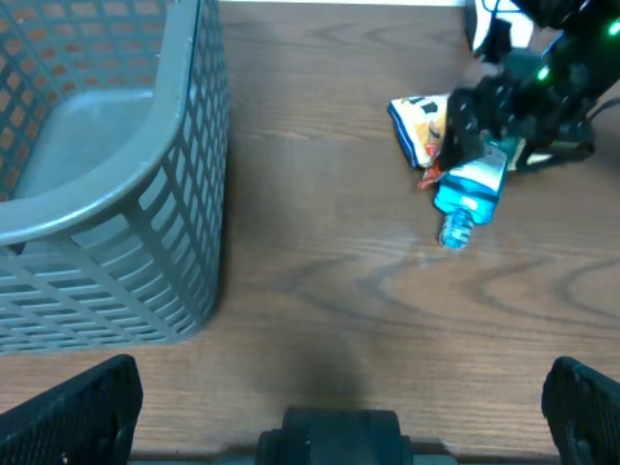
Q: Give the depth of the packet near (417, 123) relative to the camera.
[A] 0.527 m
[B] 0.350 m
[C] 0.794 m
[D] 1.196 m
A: A
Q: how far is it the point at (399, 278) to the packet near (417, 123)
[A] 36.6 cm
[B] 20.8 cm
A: B
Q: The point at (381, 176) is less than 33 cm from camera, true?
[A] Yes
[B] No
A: B
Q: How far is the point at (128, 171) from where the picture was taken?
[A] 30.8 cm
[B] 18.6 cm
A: B
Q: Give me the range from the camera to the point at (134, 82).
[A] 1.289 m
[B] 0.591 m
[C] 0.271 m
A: B
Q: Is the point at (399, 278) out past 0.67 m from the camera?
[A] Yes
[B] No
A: B
